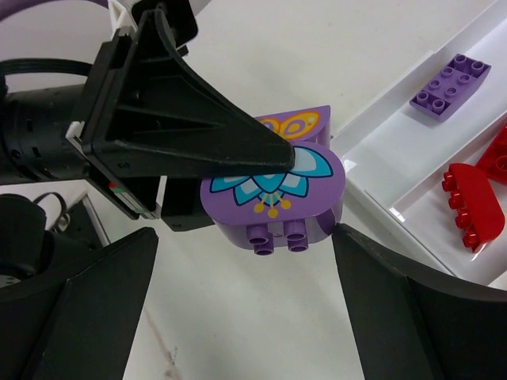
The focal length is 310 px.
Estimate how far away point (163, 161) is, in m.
0.13
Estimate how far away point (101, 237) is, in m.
0.41
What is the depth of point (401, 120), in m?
0.30
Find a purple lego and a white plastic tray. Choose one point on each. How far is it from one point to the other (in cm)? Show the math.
Purple lego: at (444, 94), depth ≈ 27.1 cm
White plastic tray: at (397, 152), depth ≈ 29.0 cm
Gap in the image plane ≈ 5.9 cm
Depth gap = 29.0 - 27.1 = 1.9 cm
Total distance = √(gap in the image plane² + depth gap²) = √(5.9² + 1.9²) = 6.2 cm
